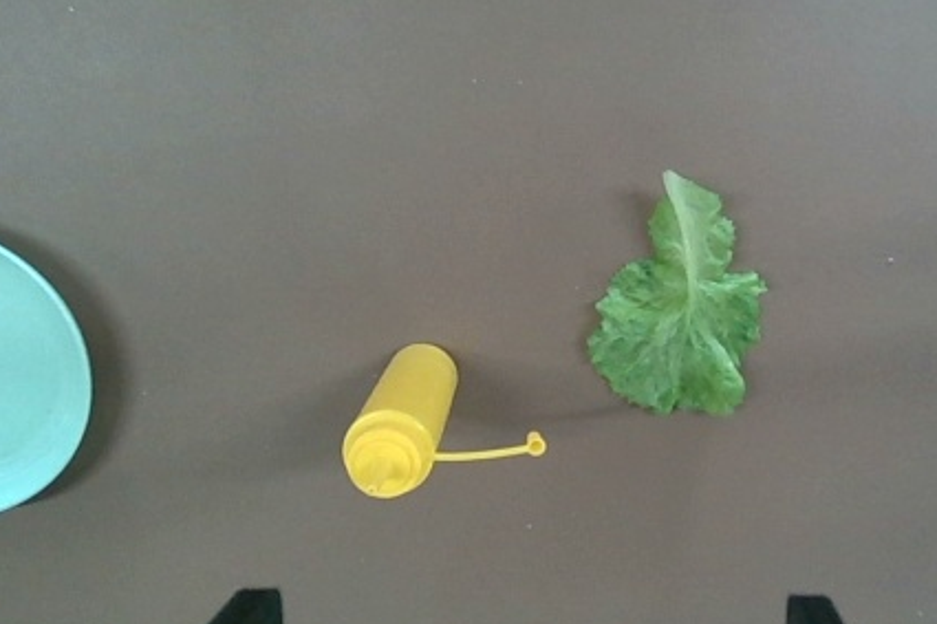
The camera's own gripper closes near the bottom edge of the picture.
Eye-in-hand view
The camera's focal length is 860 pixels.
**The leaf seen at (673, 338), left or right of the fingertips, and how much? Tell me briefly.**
About 2.6 in right, I think.

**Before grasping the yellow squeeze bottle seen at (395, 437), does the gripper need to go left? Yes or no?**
yes

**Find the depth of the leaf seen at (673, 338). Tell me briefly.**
Roughly 22.6 in from the viewpoint.

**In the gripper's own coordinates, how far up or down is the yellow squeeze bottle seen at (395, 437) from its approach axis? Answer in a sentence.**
You'd move 1.4 in down.

